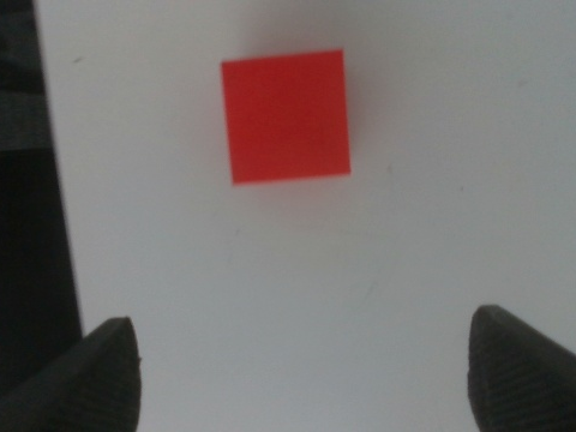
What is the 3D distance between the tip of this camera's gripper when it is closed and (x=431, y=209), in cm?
17.0

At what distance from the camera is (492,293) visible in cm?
27.5

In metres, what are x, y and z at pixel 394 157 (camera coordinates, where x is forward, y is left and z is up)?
(0.270, -0.053, 0.029)

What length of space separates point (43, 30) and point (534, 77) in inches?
9.54

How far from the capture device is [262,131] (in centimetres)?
21.6

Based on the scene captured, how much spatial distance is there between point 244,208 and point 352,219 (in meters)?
0.06

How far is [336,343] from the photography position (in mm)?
285

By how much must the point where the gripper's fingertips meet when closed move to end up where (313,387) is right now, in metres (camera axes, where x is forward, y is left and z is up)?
(0.169, -0.009, -0.060)

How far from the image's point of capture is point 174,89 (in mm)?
274

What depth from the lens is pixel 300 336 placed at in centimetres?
28.6

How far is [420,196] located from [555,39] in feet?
0.32

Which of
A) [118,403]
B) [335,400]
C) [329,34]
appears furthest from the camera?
[335,400]

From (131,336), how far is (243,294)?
0.17 meters

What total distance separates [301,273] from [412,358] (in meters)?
0.07

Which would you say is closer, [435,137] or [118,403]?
[118,403]

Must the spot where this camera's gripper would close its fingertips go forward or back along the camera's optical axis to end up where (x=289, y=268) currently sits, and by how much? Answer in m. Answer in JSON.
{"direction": "forward", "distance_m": 0.162}

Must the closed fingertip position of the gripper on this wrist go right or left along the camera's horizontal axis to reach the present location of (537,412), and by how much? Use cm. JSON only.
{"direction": "right", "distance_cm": 3.7}

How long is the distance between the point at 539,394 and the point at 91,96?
0.25 metres

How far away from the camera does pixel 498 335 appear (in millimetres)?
103

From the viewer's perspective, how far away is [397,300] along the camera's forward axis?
279 millimetres

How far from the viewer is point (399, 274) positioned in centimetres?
27.7

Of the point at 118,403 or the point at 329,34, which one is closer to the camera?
the point at 118,403

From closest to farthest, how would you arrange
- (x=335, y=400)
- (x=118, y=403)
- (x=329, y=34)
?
(x=118, y=403) → (x=329, y=34) → (x=335, y=400)

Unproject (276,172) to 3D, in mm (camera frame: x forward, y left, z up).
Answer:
(218, 5, 18)

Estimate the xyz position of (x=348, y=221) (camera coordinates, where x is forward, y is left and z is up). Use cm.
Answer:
(27.6, -3.1, -0.3)

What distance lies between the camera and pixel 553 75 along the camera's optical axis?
260 millimetres
